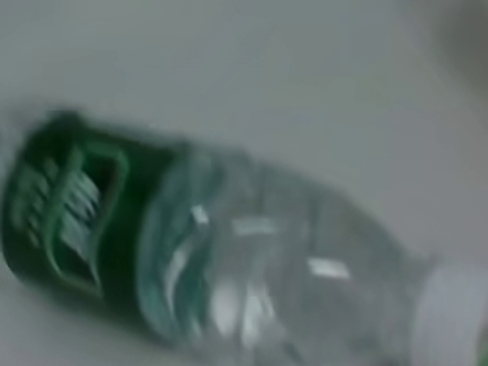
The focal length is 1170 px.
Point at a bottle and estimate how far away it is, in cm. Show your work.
Location: (202, 244)
Endpoints: (190, 349), (263, 164)
Apparent size = sqrt((263 - 190)^2 + (349 - 164)^2) = 199 px
Physical size ≈ 6.0 cm
Distance from the camera = focal length * physical size / apparent size = 1170 * 6.0 / 199 = 35.3 cm
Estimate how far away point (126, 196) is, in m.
0.356
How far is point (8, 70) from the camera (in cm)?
54.1
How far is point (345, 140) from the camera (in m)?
0.457
